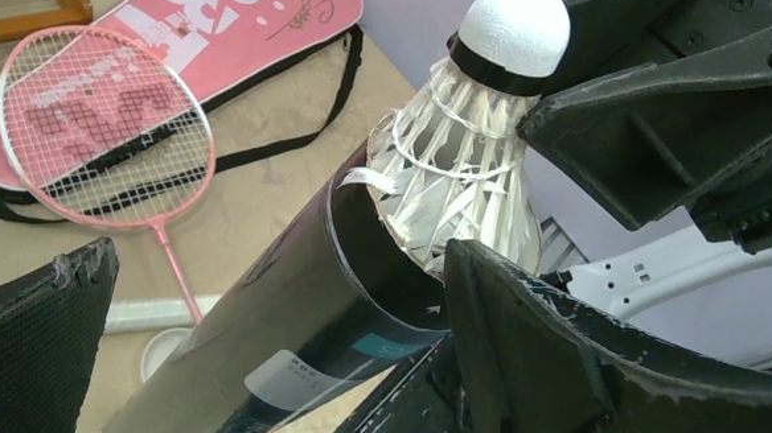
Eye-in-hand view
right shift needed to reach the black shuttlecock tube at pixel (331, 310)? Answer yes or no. yes
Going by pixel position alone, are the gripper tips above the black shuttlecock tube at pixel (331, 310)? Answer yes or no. yes
